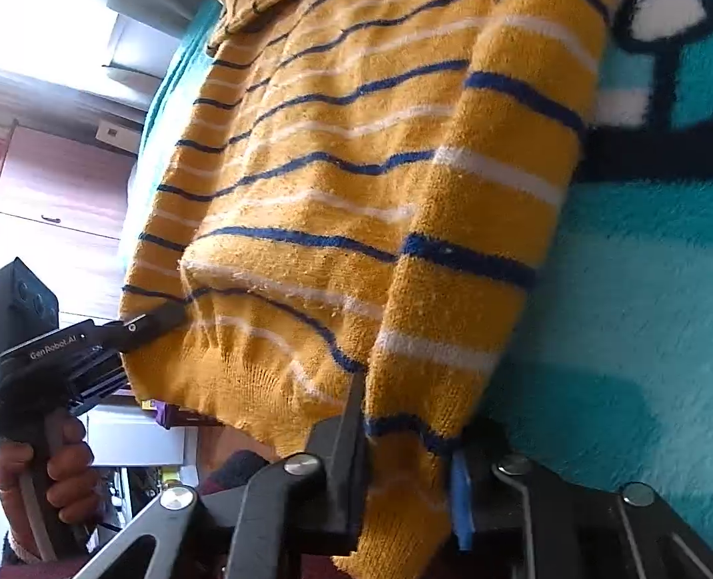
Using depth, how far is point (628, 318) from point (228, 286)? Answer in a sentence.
That's roughly 0.166 metres.

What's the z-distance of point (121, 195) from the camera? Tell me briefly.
Maybe 1.586 metres.

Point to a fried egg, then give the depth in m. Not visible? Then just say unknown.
unknown

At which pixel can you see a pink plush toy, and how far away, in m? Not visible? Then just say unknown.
unknown

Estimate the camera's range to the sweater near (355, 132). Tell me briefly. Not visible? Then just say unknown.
0.168 metres from the camera.

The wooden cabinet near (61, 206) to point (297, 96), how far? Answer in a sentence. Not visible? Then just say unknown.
I'd say 1.722 metres.

